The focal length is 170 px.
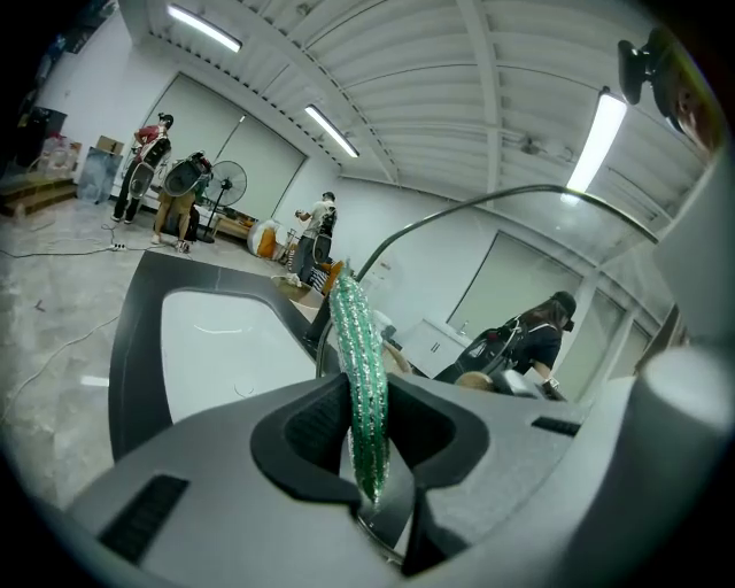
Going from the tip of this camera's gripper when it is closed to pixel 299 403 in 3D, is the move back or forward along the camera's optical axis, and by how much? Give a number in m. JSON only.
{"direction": "back", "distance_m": 0.043}

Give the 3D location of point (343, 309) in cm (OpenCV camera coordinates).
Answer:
(-1.2, 1.1, 10.1)

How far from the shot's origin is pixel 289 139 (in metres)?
2.886

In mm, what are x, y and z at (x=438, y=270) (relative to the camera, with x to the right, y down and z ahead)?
(1226, -346, 2729)

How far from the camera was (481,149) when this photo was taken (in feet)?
5.008

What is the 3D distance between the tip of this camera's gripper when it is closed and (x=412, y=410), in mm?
40

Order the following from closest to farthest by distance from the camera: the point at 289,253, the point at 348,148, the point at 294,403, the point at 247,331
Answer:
the point at 294,403 → the point at 247,331 → the point at 348,148 → the point at 289,253

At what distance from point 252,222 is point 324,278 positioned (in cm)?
213.4

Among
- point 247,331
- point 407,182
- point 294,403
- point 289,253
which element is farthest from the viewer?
point 289,253

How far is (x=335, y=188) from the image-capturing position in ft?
13.618

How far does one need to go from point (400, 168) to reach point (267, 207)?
121.32 inches

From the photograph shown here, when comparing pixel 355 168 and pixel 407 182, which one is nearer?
pixel 407 182

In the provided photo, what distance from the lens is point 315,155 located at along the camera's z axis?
3.465 metres

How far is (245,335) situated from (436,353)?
221.7cm

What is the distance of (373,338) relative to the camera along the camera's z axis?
0.329 ft

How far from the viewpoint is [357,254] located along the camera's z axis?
349.8 cm

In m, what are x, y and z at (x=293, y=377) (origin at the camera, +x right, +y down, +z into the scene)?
(-0.148, 0.181, 0.327)

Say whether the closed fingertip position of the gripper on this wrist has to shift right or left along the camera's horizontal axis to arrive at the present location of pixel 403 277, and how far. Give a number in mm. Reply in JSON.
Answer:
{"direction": "right", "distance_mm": 686}

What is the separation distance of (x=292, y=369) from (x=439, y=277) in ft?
9.076

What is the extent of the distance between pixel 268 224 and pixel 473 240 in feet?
12.611

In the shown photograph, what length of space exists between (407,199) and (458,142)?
61.82 inches

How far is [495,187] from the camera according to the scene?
1.774m

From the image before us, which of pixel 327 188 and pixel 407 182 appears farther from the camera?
pixel 327 188

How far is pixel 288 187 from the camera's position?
358.1 cm

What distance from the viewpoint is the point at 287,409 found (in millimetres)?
63

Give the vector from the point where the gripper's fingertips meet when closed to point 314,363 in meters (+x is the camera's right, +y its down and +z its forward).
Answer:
(-0.129, 0.122, 0.282)

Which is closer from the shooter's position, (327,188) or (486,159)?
(486,159)
